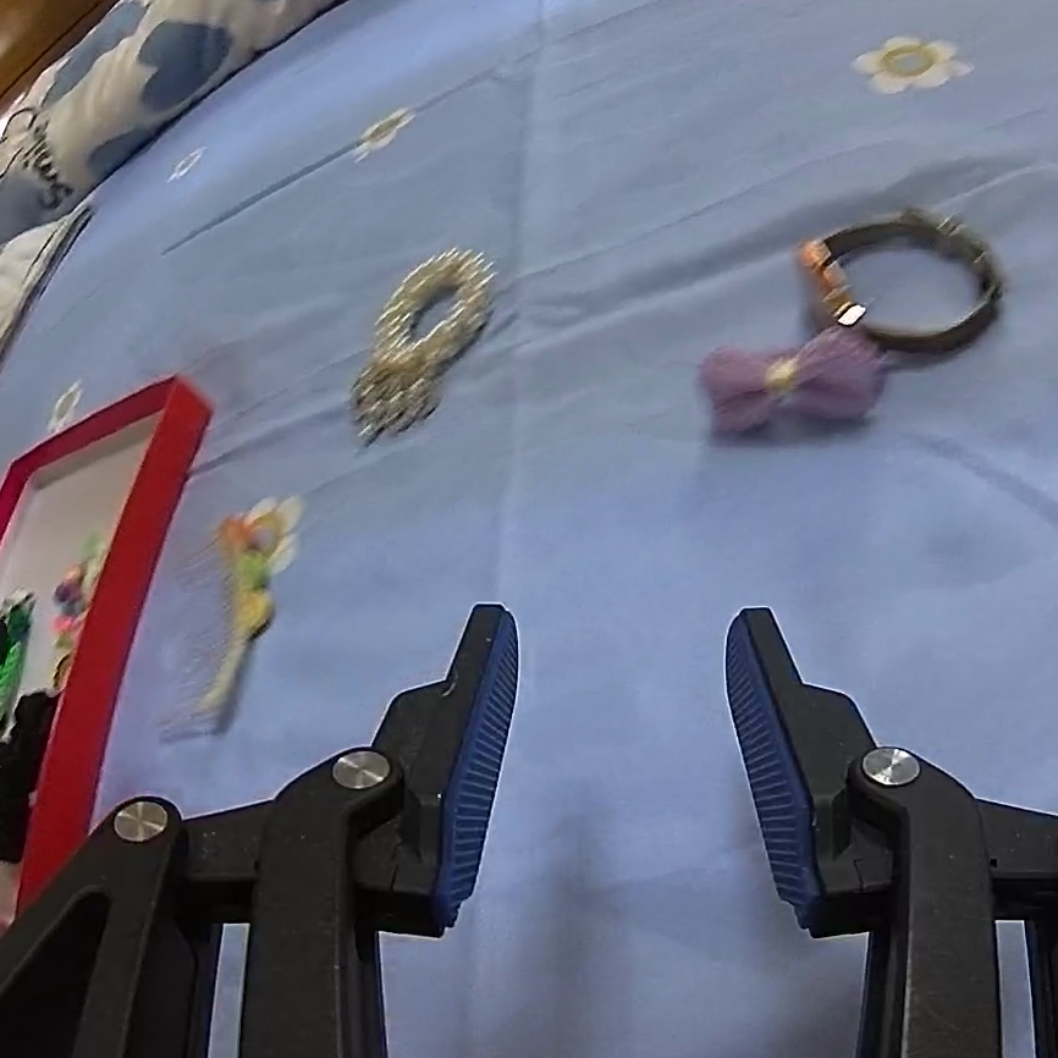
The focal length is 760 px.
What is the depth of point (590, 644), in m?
0.195
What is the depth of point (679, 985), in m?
0.130
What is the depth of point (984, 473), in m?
0.176
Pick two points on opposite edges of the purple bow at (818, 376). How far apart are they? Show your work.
Real span ≈ 5.1 cm
Edge pixels: (704, 390), (885, 369)
Span in pixels = √((885 - 704)² + (390 - 369)²) = 182 px
